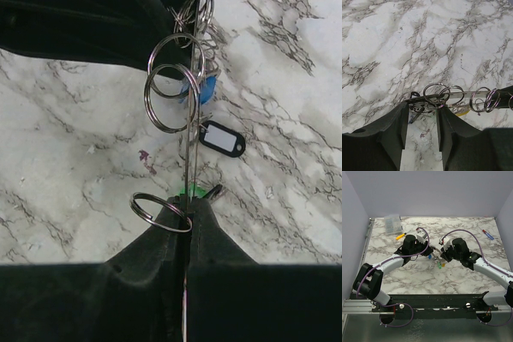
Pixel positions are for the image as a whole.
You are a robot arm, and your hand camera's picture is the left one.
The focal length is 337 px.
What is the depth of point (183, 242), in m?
0.094
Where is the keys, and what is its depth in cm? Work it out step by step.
Position in the image: (221, 138)
Edges: (216, 150), (227, 127)
Size in pixels = √((227 − 216)² + (150 − 127)²) = 25 px
Real size ≈ 2.2 cm
Depth = focal length × real size ÷ size in pixels = 337 × 2.2 ÷ 25 = 29.7 cm
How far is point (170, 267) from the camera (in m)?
0.075
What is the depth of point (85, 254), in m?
0.285
